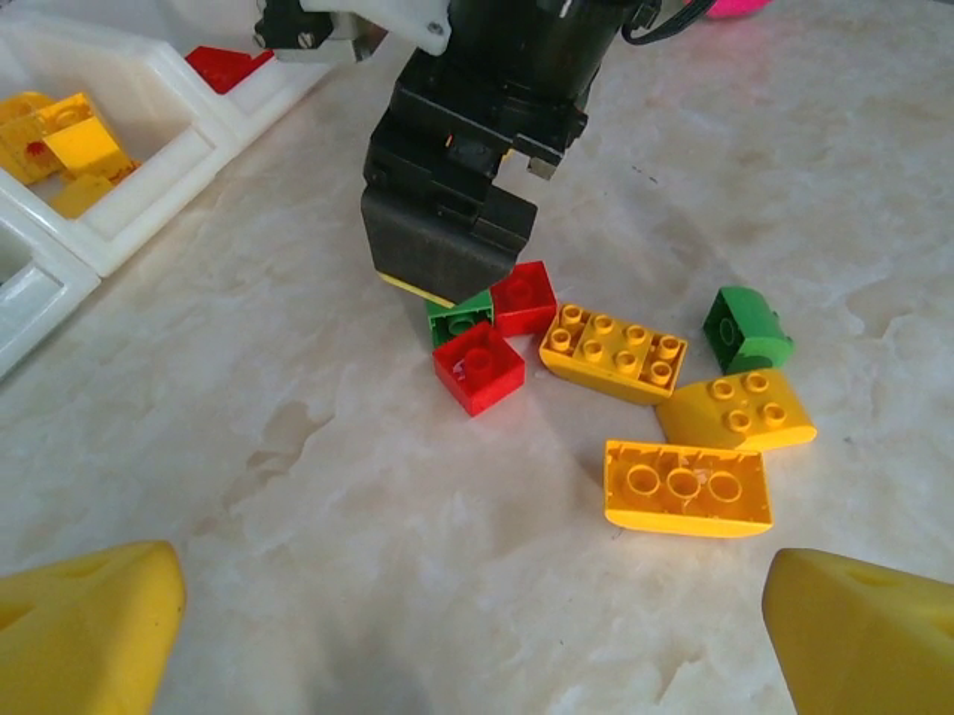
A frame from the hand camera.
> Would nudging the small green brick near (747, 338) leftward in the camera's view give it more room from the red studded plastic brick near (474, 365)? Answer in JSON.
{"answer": "no"}
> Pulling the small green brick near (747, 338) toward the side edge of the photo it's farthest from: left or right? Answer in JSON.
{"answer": "left"}
